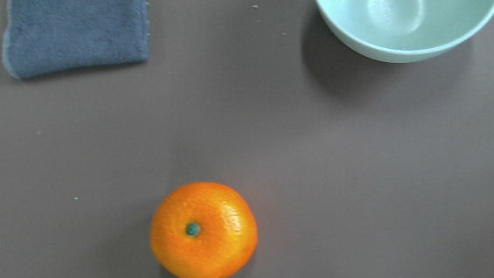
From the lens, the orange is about 26.2 cm away.
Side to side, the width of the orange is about 6.8 cm.
